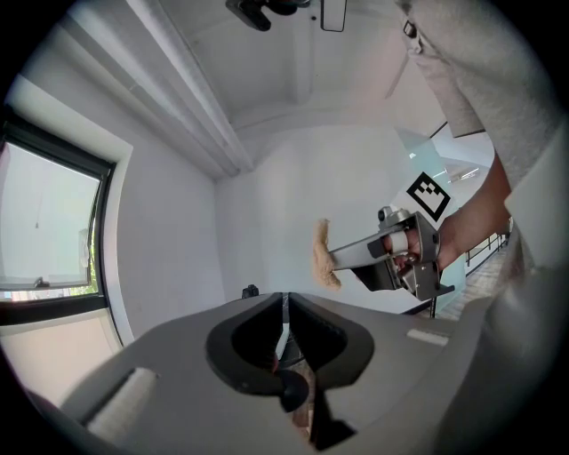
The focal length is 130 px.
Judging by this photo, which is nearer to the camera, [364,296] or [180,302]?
[180,302]

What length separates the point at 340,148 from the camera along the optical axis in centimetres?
133.6

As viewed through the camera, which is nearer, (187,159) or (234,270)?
(187,159)

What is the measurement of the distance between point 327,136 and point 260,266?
5.432 ft

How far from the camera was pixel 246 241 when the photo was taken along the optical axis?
1.347 metres

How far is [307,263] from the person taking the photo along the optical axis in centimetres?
123.8

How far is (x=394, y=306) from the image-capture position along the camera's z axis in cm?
107.9

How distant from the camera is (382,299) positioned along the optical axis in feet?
3.656

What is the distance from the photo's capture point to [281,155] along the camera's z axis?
141.5 cm

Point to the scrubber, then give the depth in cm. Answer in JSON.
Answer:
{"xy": [323, 256], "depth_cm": 15.0}

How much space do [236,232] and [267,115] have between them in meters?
1.660

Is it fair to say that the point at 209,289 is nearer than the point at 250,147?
Yes

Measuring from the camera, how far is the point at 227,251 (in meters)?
1.365

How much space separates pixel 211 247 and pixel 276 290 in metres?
0.800

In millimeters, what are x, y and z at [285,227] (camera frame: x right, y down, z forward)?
(20, 9, 1306)

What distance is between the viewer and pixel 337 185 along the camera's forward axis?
1.286 metres

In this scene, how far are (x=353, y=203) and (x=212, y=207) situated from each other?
1513 mm

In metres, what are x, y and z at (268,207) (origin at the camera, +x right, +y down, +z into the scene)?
(-0.151, -0.192, 1.354)
